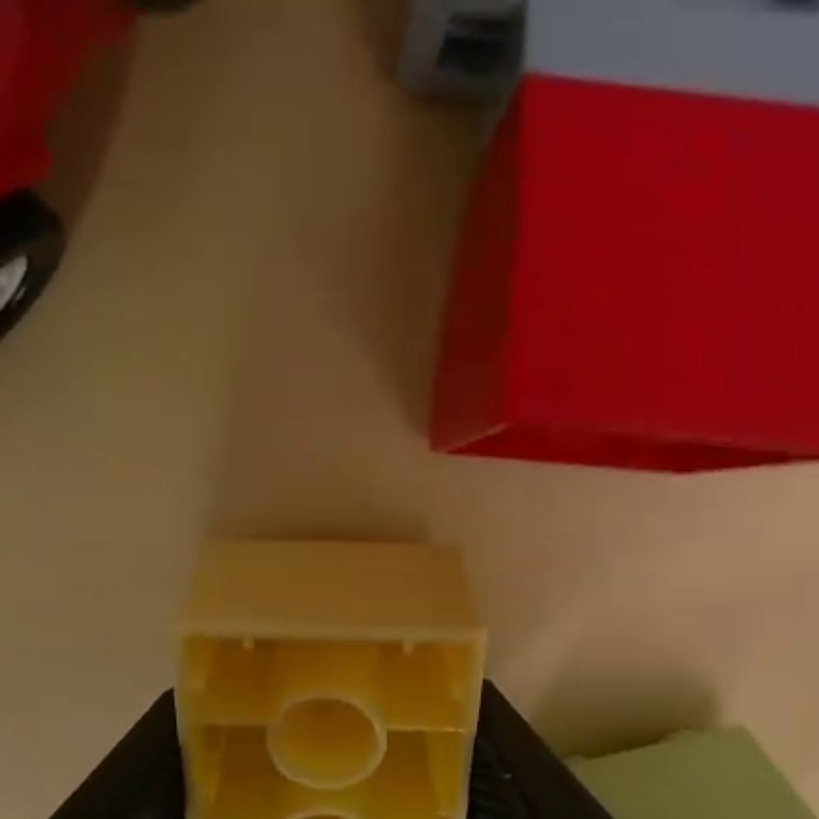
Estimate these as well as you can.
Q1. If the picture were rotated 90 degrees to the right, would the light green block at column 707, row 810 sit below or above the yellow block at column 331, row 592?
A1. below

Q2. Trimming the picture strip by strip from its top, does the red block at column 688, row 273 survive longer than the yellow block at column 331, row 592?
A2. no

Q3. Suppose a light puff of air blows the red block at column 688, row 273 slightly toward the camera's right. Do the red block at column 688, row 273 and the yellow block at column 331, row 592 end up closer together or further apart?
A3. further apart

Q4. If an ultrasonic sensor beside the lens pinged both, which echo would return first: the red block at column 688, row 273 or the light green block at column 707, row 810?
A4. the red block

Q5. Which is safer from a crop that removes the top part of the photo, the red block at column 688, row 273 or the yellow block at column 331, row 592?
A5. the yellow block

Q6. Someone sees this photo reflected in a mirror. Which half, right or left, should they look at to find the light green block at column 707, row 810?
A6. left

